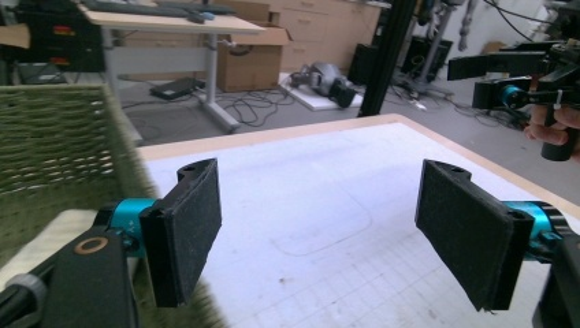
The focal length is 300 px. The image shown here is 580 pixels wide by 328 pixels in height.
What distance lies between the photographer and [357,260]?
1.061 ft

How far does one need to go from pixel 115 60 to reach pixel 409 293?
71.22 inches

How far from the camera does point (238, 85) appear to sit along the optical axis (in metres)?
2.477

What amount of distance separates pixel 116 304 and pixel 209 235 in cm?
4.4

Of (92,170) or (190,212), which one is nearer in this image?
(190,212)

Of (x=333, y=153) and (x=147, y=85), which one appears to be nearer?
(x=333, y=153)

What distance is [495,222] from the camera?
67 mm

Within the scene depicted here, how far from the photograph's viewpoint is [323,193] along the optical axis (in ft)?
1.361

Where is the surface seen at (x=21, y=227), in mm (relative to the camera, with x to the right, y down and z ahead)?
(-251, 59, 275)

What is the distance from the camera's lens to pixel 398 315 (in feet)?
0.901

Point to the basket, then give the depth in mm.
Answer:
[54,149], 308 mm

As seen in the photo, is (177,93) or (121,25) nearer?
(121,25)

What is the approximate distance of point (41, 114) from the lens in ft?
0.946

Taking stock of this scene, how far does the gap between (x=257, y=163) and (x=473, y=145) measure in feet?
8.113

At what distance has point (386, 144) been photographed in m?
0.590

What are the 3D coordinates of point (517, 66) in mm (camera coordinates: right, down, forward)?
(229, -99, 297)

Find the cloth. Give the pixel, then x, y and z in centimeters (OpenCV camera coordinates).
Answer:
(38, 239), at (-20.1, 6.1, 23.5)

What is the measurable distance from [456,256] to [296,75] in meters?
2.760

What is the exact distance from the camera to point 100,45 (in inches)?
89.41
